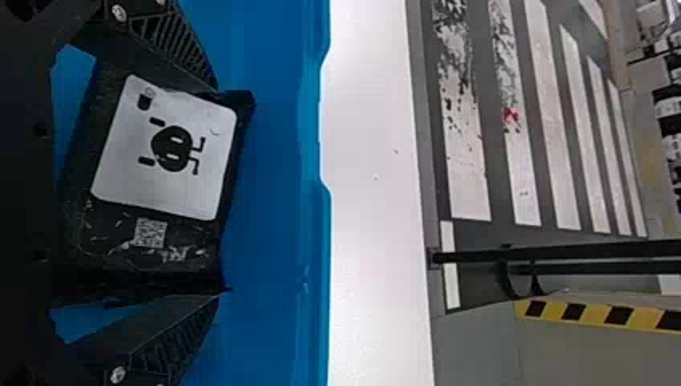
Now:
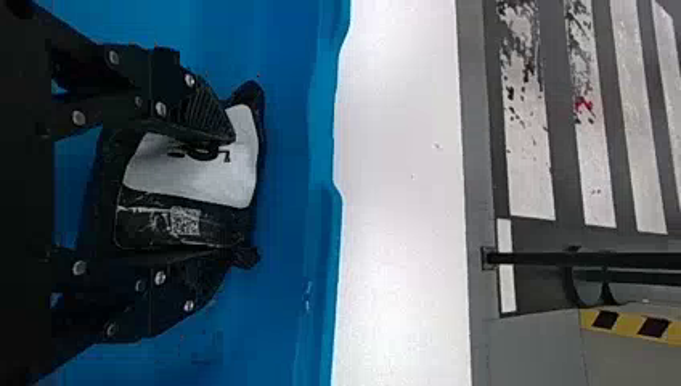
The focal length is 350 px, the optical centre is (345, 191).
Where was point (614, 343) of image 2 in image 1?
[542, 328]
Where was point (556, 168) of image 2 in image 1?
[490, 172]
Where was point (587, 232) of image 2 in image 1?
[517, 230]
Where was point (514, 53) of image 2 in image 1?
[450, 68]
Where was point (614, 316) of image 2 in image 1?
[542, 304]
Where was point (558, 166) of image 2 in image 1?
[491, 171]
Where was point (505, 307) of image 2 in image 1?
[450, 304]
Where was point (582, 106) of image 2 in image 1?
[509, 117]
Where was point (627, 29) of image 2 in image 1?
[542, 50]
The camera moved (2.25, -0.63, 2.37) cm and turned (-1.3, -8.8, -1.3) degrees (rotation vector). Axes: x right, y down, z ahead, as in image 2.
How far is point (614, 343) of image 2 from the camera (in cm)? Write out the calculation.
Match in image 1: (542, 328)
Lens distortion: small
Without the rotation = (542, 328) rotated by (1.3, 8.8, 1.3) degrees = (614, 338)
Shift in y = 338 - 343 = -5 px, too small to triangulate
Depth by eye: about 170.8 cm
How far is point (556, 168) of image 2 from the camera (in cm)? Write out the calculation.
Match in image 1: (490, 172)
Lens distortion: small
Without the rotation = (490, 172) rotated by (1.3, 8.8, 1.3) degrees = (559, 166)
Shift in x = 559 - 556 = 3 px, too small to triangulate
Depth by eye: about 191.9 cm
